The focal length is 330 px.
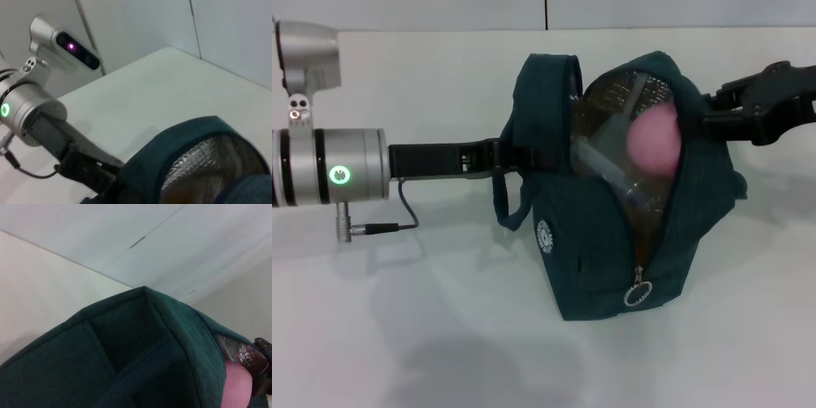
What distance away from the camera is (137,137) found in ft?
1.977

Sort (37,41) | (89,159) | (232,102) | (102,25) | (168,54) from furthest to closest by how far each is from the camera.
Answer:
(102,25)
(168,54)
(232,102)
(37,41)
(89,159)

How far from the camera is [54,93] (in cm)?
157.3

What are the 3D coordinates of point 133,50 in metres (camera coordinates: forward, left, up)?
(1.088, 0.010, 0.169)

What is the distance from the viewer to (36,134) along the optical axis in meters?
0.367

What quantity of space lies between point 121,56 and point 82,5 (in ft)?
0.980

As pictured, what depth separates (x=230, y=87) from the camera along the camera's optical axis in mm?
633

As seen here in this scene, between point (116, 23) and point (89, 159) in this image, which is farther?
point (116, 23)

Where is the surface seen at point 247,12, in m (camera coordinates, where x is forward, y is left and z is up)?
(0.540, -0.183, 0.146)

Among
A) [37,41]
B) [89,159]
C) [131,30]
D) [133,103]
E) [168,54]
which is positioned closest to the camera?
[89,159]

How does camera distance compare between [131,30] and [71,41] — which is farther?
[131,30]

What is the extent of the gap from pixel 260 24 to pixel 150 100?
0.264 meters

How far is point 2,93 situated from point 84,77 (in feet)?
3.905

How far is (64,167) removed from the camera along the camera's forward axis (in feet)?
1.040

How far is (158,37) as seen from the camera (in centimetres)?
87.1

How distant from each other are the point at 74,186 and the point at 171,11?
43.1 centimetres

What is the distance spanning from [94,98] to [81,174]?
457 mm

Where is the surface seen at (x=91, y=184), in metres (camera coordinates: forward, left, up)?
(0.305, 0.040, -0.075)

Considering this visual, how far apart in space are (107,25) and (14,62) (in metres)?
0.506

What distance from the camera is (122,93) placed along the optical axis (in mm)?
749

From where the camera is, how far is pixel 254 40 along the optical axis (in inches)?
21.91

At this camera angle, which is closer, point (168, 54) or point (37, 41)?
point (37, 41)

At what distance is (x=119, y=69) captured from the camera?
851 mm
